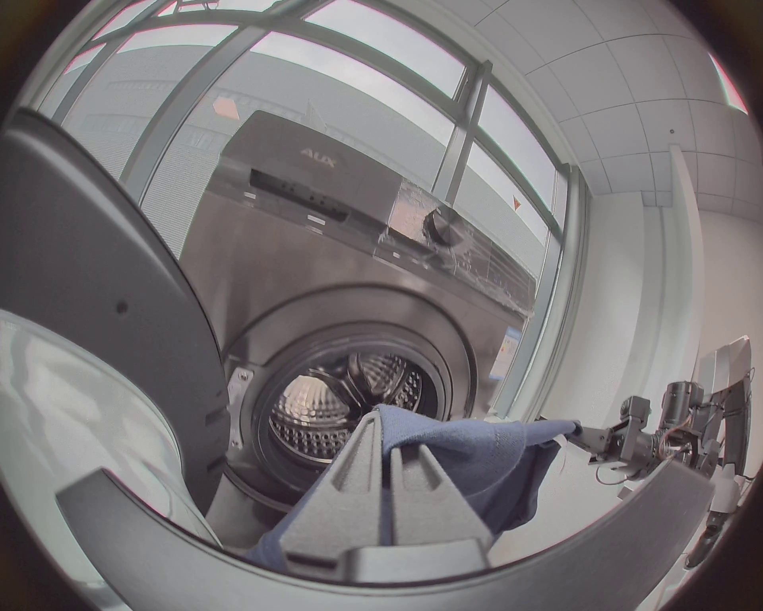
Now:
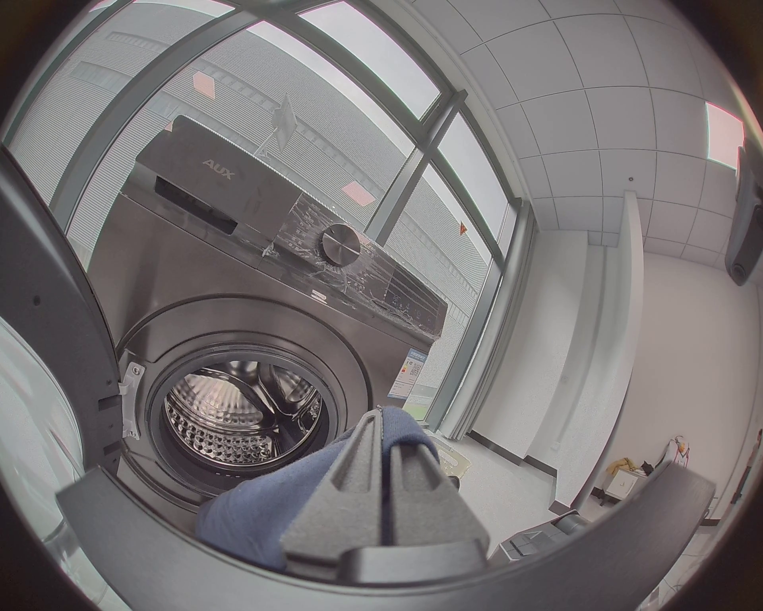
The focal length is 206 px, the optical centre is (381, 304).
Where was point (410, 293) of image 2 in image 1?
[507, 270]
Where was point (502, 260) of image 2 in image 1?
[560, 232]
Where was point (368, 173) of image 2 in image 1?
[415, 160]
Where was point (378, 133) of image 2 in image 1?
[416, 119]
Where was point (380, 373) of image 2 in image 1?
[484, 353]
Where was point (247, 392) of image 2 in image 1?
[335, 387]
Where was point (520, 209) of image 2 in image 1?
[570, 175]
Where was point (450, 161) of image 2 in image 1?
[492, 136]
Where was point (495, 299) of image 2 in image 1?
[558, 275]
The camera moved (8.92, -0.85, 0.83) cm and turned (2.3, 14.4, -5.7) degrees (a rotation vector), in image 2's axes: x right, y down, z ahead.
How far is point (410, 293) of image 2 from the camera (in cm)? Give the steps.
Match in image 1: (507, 270)
Lens distortion: too large to triangulate
Depth: about 38.3 cm
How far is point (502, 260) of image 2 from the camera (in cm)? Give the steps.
Match in image 1: (560, 232)
Lens distortion: too large to triangulate
Depth: about 212.8 cm
